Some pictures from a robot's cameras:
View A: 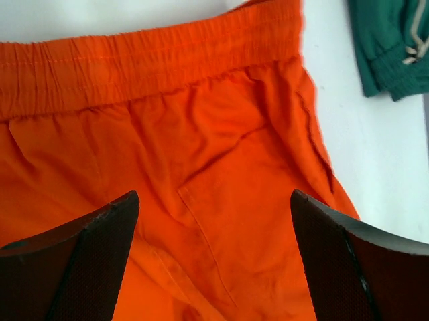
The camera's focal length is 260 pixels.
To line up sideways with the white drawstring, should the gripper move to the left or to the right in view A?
Right.
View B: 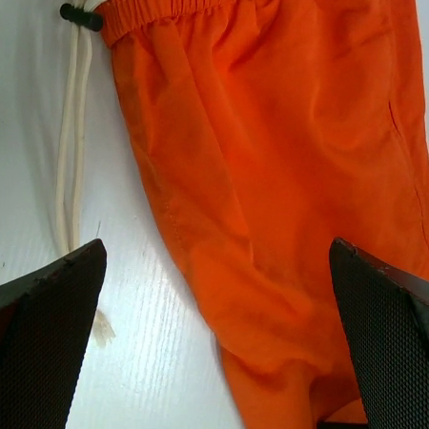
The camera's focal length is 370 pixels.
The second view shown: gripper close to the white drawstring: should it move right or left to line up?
Left.
